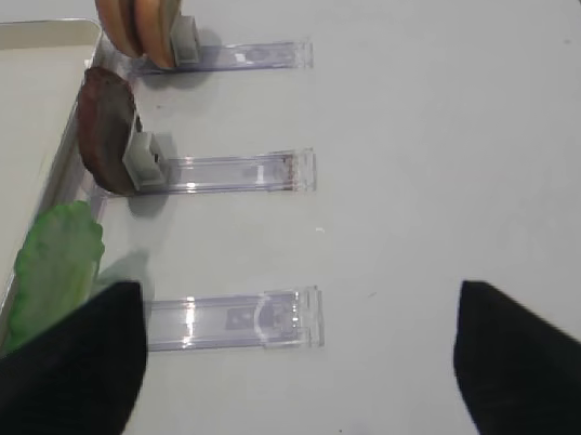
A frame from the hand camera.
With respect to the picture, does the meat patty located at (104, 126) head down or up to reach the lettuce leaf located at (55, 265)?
down
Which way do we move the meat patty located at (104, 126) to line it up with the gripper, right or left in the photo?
right
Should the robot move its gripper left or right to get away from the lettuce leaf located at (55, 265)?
right
